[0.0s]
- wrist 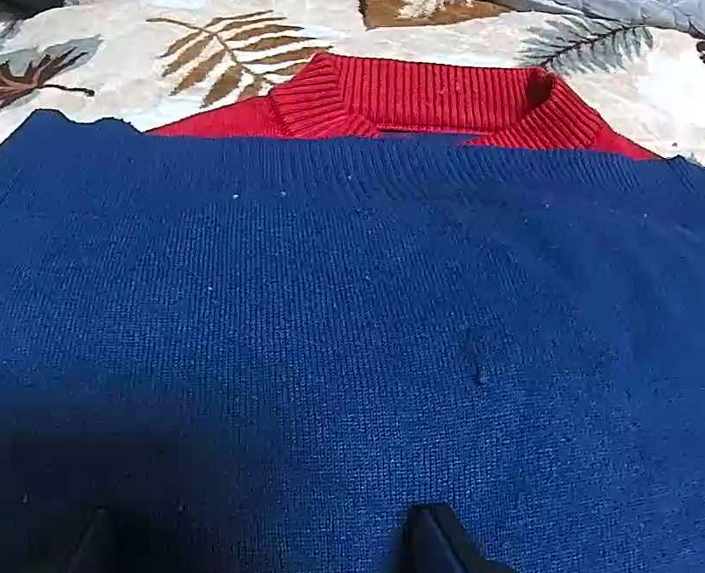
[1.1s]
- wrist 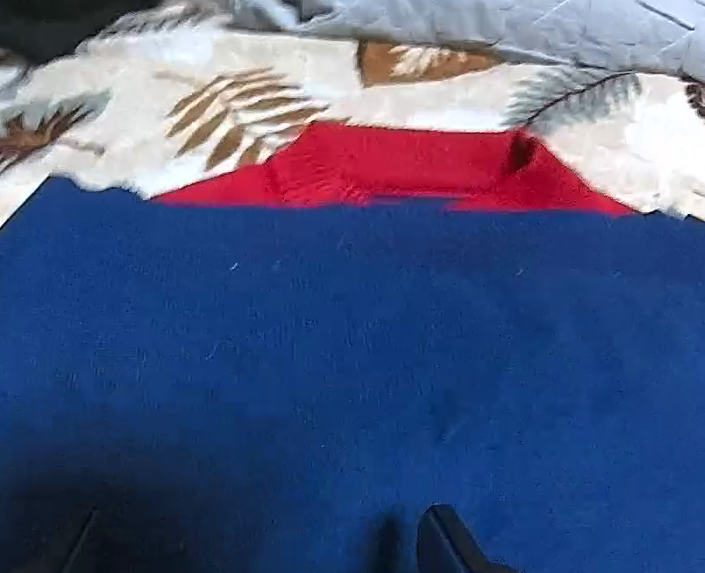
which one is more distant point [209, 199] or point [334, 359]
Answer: point [209, 199]
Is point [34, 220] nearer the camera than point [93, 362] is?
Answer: no
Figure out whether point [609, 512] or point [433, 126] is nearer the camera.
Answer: point [609, 512]
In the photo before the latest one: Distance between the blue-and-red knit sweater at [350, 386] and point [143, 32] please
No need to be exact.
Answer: 299 mm
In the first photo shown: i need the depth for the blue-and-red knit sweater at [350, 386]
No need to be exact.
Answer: 128 mm
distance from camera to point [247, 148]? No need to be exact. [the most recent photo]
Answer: 297 mm
